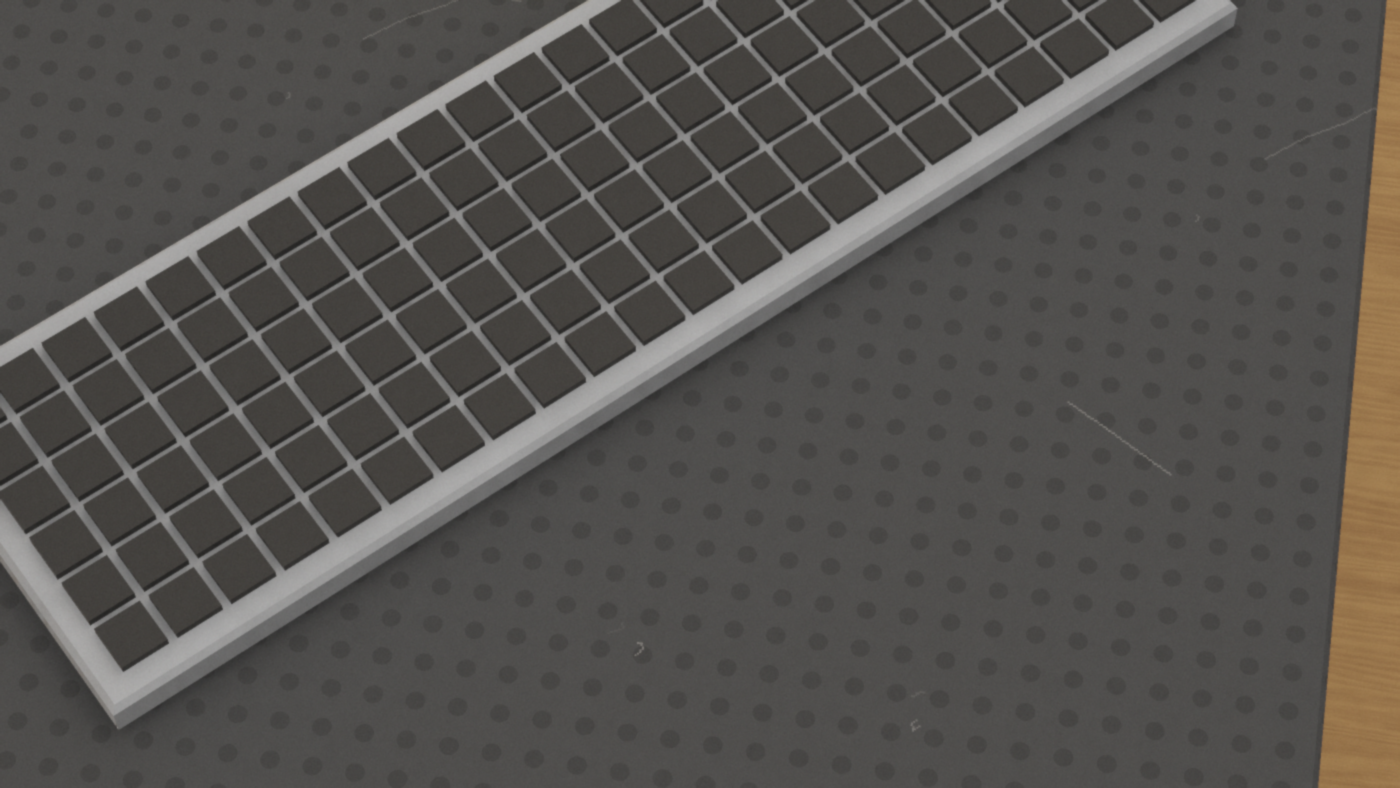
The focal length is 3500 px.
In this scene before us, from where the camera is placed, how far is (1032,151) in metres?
1.143

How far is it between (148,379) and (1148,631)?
1.041 feet

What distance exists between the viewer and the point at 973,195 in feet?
3.735

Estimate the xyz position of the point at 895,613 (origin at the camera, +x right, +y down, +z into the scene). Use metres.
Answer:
(0.059, 0.067, 1.064)

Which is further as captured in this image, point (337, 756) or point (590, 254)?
point (590, 254)

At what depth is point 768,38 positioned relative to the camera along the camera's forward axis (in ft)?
3.770

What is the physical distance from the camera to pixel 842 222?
1.117 metres

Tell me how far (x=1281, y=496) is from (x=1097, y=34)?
17.3 centimetres

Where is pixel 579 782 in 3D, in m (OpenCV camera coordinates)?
(-0.036, 0.115, 1.037)

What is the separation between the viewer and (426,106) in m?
1.141

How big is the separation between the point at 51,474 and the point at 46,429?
0.015m

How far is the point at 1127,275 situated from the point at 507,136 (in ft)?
0.670

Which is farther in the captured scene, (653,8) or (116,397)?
(653,8)

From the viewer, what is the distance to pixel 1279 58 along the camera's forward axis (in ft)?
3.819

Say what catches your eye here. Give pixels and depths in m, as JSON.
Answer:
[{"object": "keyboard", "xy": [496, 292], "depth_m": 1.102}]

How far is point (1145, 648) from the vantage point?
41.62 inches

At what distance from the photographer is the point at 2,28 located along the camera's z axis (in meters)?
1.175
